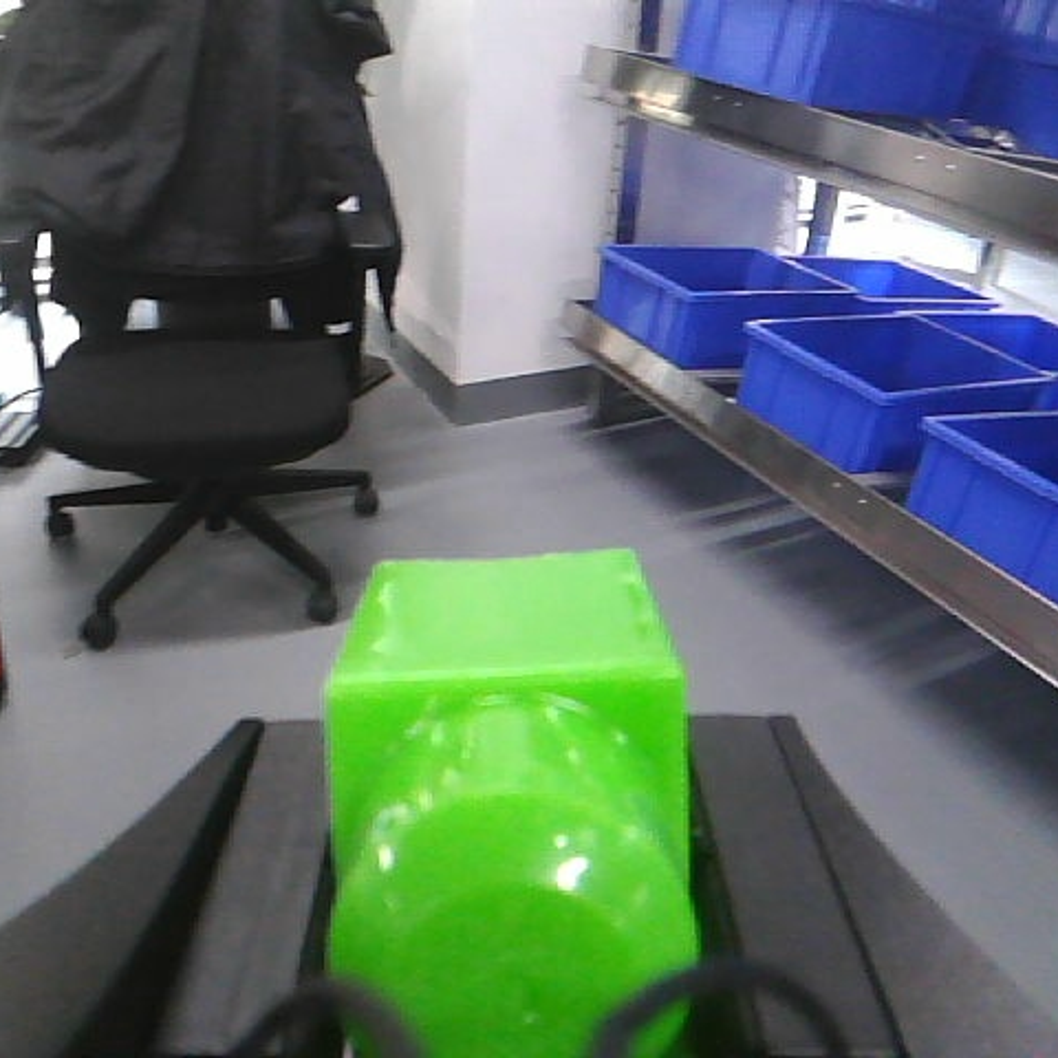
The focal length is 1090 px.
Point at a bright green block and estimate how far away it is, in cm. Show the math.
Pixel: (503, 772)
Edge pixels: (333, 816), (690, 799)
Apparent size = √((690 - 333)² + (816 - 799)²) = 357 px
True size ≈ 3.1 cm
Distance = focal length × true size / apparent size = 1090 × 3.1 / 357 = 9.5 cm
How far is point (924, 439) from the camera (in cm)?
178.5
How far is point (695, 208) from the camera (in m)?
2.576
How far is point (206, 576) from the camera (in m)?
2.017
